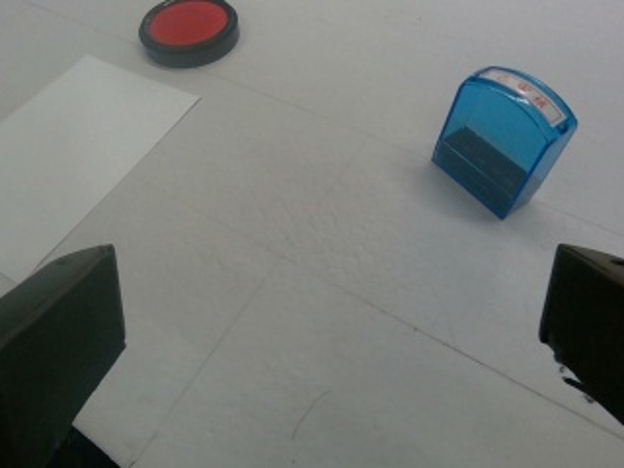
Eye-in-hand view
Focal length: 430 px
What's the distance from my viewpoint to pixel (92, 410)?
17.0 cm
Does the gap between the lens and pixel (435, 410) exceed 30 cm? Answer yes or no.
No
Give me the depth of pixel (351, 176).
23.0 cm
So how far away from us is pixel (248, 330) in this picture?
18.6 cm
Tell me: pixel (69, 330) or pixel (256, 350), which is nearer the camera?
Pixel (69, 330)
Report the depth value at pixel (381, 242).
20.8 cm
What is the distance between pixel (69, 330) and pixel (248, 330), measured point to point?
12.2 cm
